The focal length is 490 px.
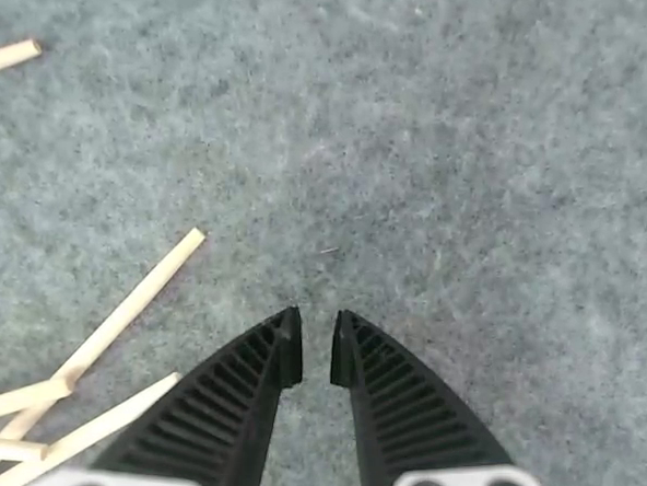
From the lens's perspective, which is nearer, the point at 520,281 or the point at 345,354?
the point at 345,354

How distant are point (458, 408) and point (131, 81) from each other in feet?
0.41

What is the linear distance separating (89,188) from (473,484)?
12.6cm

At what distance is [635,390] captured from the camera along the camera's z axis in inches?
5.49

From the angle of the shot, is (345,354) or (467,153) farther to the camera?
(467,153)

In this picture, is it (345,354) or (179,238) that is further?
(179,238)

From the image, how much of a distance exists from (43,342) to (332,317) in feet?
0.27

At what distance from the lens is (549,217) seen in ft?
0.46

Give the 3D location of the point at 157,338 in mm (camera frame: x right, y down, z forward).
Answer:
(-47, 27, 142)

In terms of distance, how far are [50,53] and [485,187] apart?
0.13 meters

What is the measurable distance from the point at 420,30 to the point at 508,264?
0.07 meters

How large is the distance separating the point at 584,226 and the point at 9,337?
167 mm

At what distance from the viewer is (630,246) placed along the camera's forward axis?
141 mm

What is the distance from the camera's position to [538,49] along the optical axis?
0.469 ft

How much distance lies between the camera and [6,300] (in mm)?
144

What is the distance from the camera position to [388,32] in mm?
143

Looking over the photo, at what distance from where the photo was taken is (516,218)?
14.1 centimetres

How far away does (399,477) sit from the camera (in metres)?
0.08

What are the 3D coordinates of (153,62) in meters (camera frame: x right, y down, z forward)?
(-0.049, -0.052, 0.145)

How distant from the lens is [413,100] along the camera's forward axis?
0.468 ft

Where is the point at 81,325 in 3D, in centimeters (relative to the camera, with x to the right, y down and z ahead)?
(-6.9, 2.4, 14.3)
